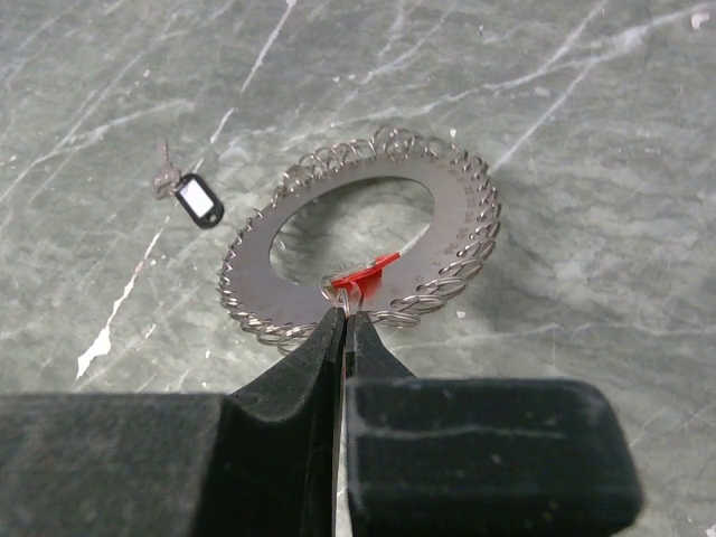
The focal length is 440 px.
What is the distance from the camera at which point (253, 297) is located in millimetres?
214

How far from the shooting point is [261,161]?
0.970 ft

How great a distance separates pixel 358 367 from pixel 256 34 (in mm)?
320

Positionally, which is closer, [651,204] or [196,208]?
[651,204]

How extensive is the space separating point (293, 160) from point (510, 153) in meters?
0.14

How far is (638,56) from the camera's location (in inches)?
9.41

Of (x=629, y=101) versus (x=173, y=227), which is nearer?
(x=629, y=101)

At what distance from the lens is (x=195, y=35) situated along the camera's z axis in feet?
1.15

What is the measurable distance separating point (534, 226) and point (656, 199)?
0.193ft

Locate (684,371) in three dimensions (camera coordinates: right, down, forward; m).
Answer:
(0.141, 0.047, 0.194)

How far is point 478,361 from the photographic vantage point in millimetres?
220

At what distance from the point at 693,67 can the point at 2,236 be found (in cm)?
49.2

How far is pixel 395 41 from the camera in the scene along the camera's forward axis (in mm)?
290

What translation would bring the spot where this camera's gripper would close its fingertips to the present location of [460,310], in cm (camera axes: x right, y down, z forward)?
(5.2, 0.7, 8.1)

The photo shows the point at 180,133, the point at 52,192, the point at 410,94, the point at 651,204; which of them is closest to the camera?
the point at 651,204

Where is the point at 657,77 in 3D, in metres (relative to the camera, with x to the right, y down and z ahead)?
(0.156, -0.100, 0.233)

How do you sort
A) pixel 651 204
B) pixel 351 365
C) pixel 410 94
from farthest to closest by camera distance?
pixel 410 94, pixel 651 204, pixel 351 365

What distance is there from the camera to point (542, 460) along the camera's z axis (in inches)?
1.21

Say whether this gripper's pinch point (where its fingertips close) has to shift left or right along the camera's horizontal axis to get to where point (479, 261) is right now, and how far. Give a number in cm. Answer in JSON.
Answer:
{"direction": "right", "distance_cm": 5.2}

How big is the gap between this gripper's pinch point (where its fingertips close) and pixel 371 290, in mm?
48

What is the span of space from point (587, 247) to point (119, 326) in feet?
0.96

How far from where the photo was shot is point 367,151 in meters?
0.26

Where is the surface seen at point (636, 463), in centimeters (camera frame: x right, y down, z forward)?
(11.7, 8.6, 18.9)

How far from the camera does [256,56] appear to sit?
0.32 m

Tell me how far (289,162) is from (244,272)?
92 mm

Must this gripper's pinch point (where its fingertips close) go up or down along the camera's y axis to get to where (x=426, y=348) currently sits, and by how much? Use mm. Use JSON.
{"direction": "down", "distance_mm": 26}
